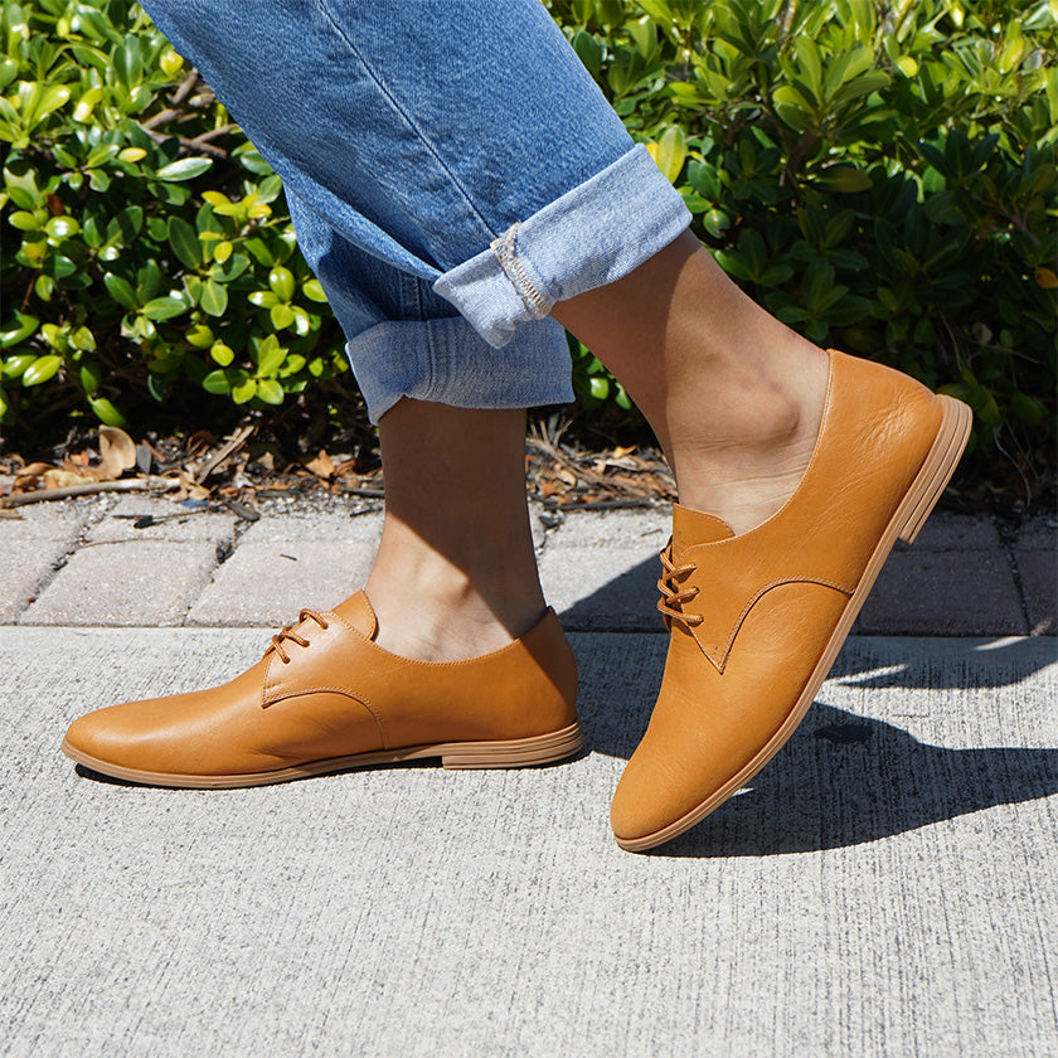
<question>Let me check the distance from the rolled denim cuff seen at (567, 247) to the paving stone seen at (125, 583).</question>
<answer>~55.0cm</answer>
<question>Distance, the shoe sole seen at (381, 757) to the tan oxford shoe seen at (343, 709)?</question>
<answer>It's about 4.1cm.</answer>
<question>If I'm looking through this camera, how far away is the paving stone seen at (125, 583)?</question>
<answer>About 124.0cm.</answer>
